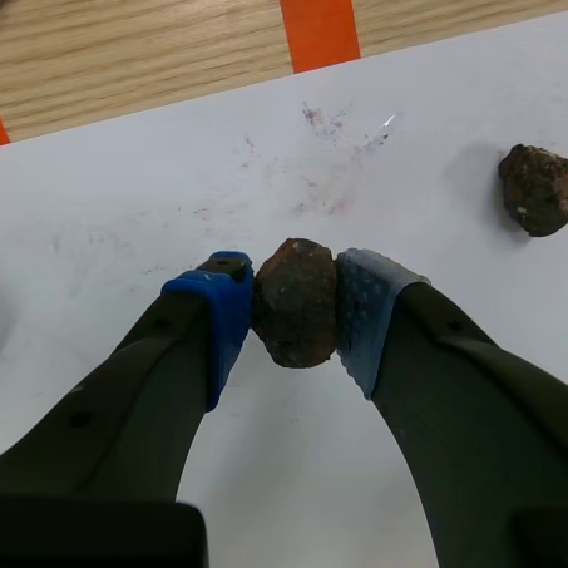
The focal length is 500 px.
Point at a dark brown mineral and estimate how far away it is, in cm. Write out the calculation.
Position in the image: (294, 317)
Endpoints: (294, 238), (294, 366)
Size in pixels = 366 - 238 = 128 px
Physical size ≈ 3.5 cm
Depth = focal length * physical size / size in pixels = 500 * 3.5 / 128 = 13.7 cm
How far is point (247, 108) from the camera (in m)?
0.142
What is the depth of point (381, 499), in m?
0.183
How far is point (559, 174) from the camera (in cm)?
13.7
